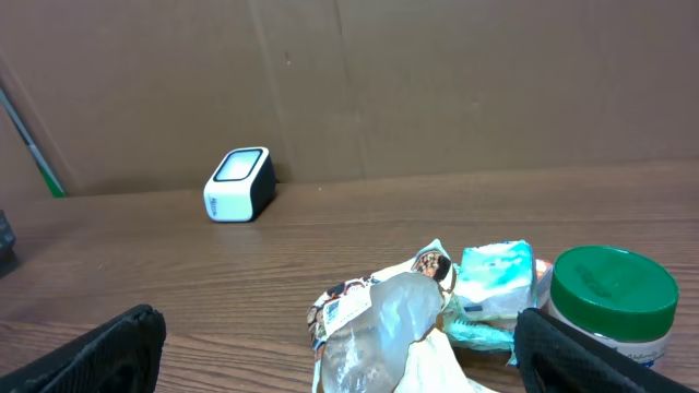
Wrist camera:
Lateral offset direction of the green-lidded jar located at 615,290 relative to the TCP: left or right?
1: right 2: left
Answer: 1
How far is the green-lidded jar located at 615,290 from me, looking through this camera?
1: 0.21 m 2: 0.10 m
Answer: 1
